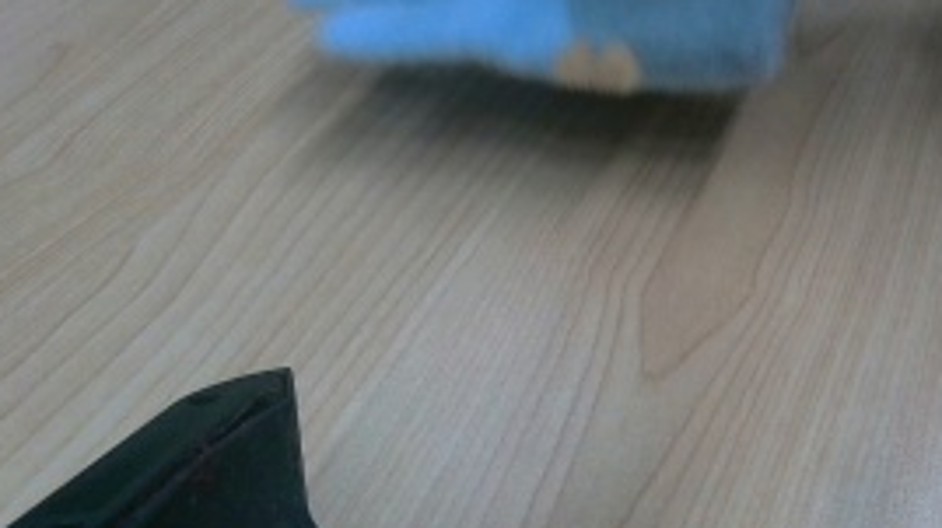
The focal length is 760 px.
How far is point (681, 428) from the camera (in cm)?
14.3
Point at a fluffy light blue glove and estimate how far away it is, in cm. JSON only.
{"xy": [670, 26], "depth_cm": 16.3}
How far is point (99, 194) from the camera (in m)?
0.19
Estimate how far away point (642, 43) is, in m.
0.17
